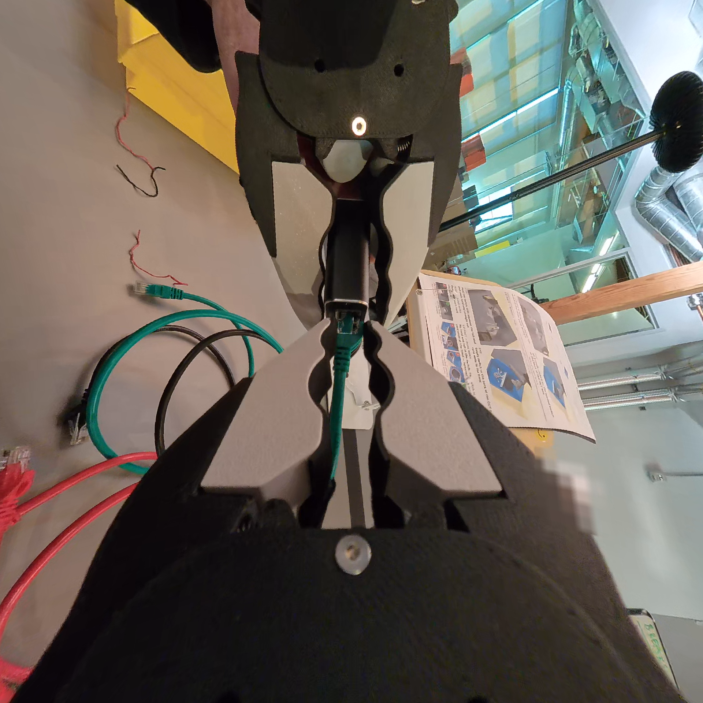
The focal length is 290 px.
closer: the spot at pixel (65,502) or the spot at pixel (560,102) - The spot at pixel (65,502)
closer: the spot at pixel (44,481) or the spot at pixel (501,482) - The spot at pixel (501,482)
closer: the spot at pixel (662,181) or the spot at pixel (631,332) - The spot at pixel (662,181)
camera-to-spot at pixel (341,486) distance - 19 inches
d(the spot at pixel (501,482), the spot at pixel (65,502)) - 11 inches
